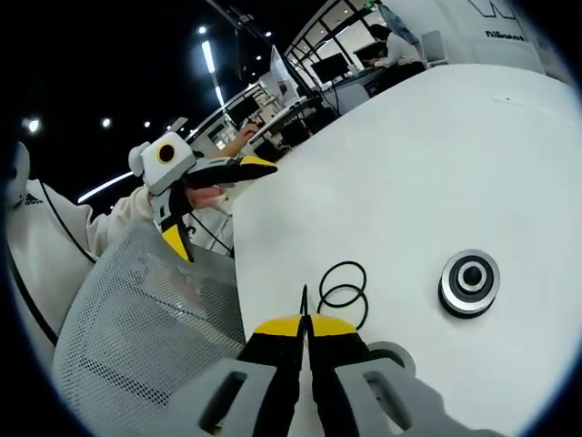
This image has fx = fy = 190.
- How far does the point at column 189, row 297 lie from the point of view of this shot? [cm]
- Its depth is about 19.3 cm.
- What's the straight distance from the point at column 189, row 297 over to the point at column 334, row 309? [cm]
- 17.1 cm or so.
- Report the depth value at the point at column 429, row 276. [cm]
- I'd estimate 11.1 cm.
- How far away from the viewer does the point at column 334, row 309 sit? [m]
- Somewhere near 0.142 m.
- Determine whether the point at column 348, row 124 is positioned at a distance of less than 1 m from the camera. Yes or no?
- yes
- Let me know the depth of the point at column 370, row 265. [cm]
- Its depth is about 15.1 cm.
